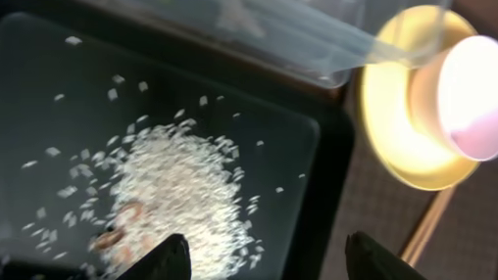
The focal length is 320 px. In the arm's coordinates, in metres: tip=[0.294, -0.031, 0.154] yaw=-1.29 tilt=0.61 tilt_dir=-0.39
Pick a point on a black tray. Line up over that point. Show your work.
Black tray: pixel (18, 66)
Going straight down, the gripper lands at: (179, 181)
Offset right in the image ≈ -0.103 m
Offset up in the image ≈ 0.077 m
Image right, in the arm's axes = (cos(yaw), sin(yaw)) = (cos(-1.29), sin(-1.29)) = (0.277, -0.961)
Image up, in the arm's axes = (-sin(yaw), cos(yaw)) = (0.961, 0.277)
Move = offset right * image right + offset up * image up = -0.103 * (0.277, -0.961) + 0.077 * (0.961, 0.277) = (0.045, 0.120) m
Goal = tip + move = (0.294, -0.031) + (0.045, 0.120) = (0.339, 0.089) m
Distance to move = sqrt(0.045^2 + 0.120^2) = 0.128 m
Lined up before moving (within 0.02 m)? 0.128 >= 0.02, so no
